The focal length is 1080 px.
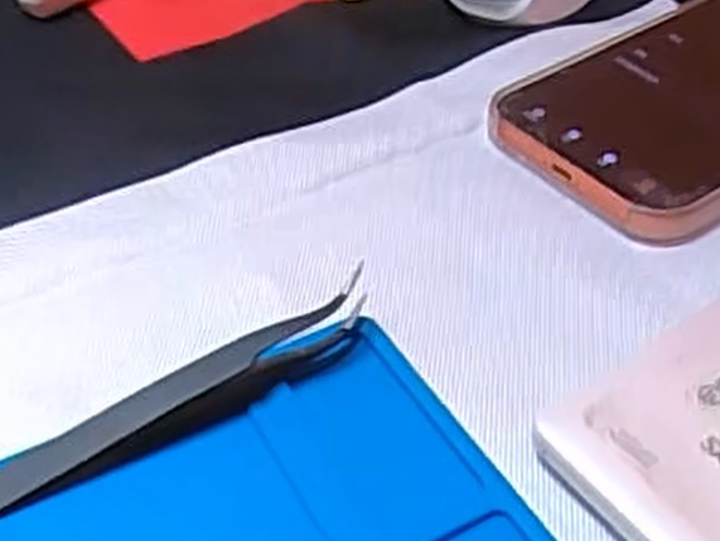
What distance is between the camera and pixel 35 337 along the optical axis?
0.327 meters

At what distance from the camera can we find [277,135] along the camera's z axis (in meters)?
0.352

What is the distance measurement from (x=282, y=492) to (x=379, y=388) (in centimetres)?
3.8

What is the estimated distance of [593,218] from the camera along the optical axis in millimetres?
319

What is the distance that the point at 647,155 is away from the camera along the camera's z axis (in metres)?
0.330

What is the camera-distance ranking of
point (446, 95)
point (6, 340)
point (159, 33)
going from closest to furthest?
point (6, 340), point (446, 95), point (159, 33)

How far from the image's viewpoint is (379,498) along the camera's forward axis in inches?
9.79

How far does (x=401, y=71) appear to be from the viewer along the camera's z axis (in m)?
0.379

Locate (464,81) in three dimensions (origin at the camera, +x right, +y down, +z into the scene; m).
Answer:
(0.037, -0.067, 0.380)

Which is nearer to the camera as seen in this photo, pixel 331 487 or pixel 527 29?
pixel 331 487

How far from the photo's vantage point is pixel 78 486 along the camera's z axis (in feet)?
0.819

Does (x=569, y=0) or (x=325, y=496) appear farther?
(x=569, y=0)

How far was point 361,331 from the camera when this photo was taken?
28.4 cm

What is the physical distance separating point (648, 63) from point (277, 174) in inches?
5.22

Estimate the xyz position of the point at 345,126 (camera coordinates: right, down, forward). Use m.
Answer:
(-0.005, -0.048, 0.361)

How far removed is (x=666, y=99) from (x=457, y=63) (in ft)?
0.247

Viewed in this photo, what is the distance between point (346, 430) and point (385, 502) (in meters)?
0.022

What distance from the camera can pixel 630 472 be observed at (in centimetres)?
23.9

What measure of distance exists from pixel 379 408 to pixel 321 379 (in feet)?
0.057

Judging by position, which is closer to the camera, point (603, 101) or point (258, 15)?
point (603, 101)

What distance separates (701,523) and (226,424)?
110 mm

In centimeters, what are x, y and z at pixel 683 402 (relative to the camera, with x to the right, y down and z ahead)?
(7.5, 3.1, 25.3)

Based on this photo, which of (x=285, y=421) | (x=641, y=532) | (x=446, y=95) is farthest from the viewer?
(x=446, y=95)
